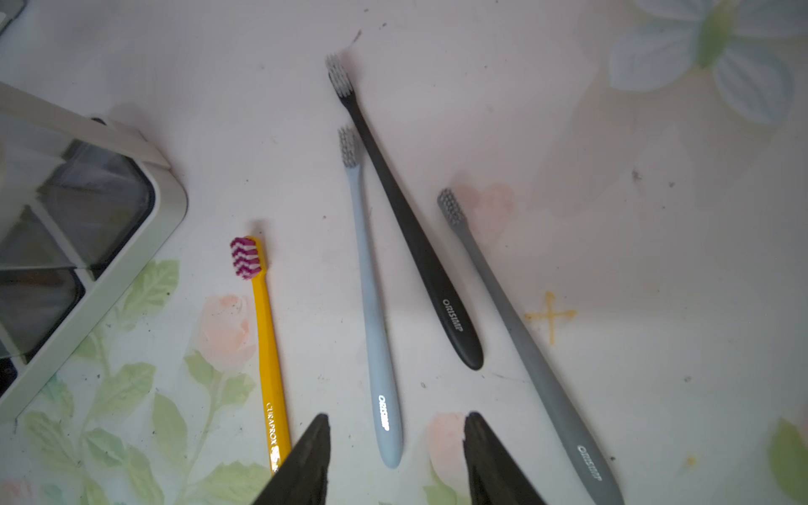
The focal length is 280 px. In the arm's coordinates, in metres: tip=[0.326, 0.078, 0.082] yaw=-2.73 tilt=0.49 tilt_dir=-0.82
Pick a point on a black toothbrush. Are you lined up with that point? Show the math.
Black toothbrush: at (455, 321)
Where the gripper would land: (419, 354)
Error right in the picture ≈ 0.021 m
Error up in the picture ≈ 0.020 m
Picture right, in the arm's axes = (cos(yaw), sin(yaw)) = (cos(-2.73), sin(-2.73)) = (-0.916, -0.400)
Picture up, in the arm's axes = (-sin(yaw), cos(yaw)) = (0.400, -0.916)
Move = error right × picture right + error up × picture up = 0.021 × (-0.916, -0.400) + 0.020 × (0.400, -0.916) = (-0.011, -0.027) m
New position = tip + move = (0.326, 0.078) + (-0.011, -0.027) = (0.315, 0.051) m
Length of the move = √((-0.011)² + (-0.027)²) = 0.029 m
Lined up (within 0.02 m)? 0.029 ≥ 0.02, so no
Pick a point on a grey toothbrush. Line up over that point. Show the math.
Grey toothbrush: at (380, 363)
Where the gripper would land: (419, 354)
Error right in the picture ≈ -0.023 m
Error up in the picture ≈ -0.006 m
Picture right, in the arm's axes = (cos(yaw), sin(yaw)) = (cos(-2.73), sin(-2.73)) = (-0.916, -0.400)
Picture up, in the arm's axes = (-sin(yaw), cos(yaw)) = (0.400, -0.916)
Move = error right × picture right + error up × picture up = -0.023 × (-0.916, -0.400) + (-0.006) × (0.400, -0.916) = (0.019, 0.015) m
New position = tip + move = (0.326, 0.078) + (0.019, 0.015) = (0.345, 0.093) m
Length of the move = √(0.019² + 0.015²) = 0.024 m
Lined up before moving (within 0.02 m)? 0.024 ≥ 0.02, so no
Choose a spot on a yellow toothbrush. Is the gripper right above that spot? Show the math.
Yellow toothbrush: at (245, 246)
Where the gripper would land: (419, 354)
Error right in the picture ≈ -0.102 m
Error up in the picture ≈ 0.059 m
Picture right, in the arm's axes = (cos(yaw), sin(yaw)) = (cos(-2.73), sin(-2.73)) = (-0.916, -0.400)
Picture up, in the arm's axes = (-sin(yaw), cos(yaw)) = (0.400, -0.916)
Move = error right × picture right + error up × picture up = -0.102 × (-0.916, -0.400) + 0.059 × (0.400, -0.916) = (0.117, -0.013) m
New position = tip + move = (0.326, 0.078) + (0.117, -0.013) = (0.443, 0.065) m
Length of the move = √(0.117² + (-0.013)²) = 0.118 m
Lined up (within 0.02 m)? 0.118 ≥ 0.02, so no
